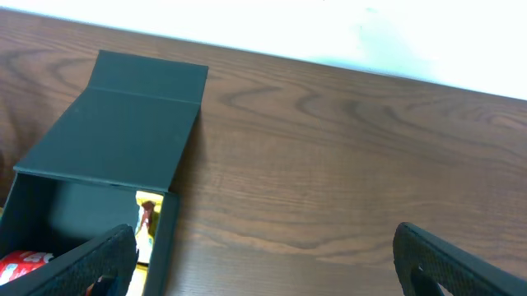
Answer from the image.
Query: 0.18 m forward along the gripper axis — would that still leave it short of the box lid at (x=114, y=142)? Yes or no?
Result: yes
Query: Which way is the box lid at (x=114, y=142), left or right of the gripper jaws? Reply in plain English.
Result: With the gripper as reference, the box lid at (x=114, y=142) sits to the left.
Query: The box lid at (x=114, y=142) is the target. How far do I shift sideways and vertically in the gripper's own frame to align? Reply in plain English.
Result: The sideways and vertical offset from the gripper's axis to the box lid at (x=114, y=142) is 0.219 m to the left and 0.086 m down.
